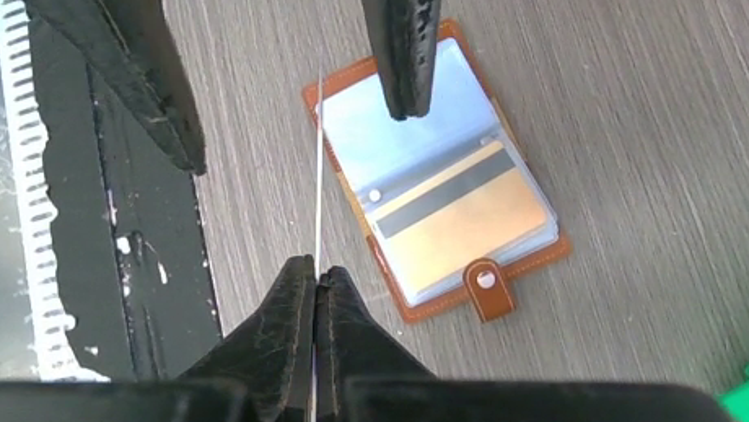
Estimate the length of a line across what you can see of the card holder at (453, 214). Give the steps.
True size: about 10.1 cm
Edge pixels: (359, 223), (515, 145)
Size in pixels = sqrt((515 - 359)^2 + (223 - 145)^2) = 174 px
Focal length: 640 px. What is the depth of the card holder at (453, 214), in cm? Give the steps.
Depth = focal length * true size / size in pixels = 640 * 10.1 / 174 = 37.1 cm
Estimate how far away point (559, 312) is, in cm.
35.5
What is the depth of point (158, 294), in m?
0.41
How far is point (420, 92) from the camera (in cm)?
12.2
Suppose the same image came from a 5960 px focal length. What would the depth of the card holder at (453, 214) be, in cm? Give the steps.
Depth = focal length * true size / size in pixels = 5960 * 10.1 / 174 = 346.0 cm
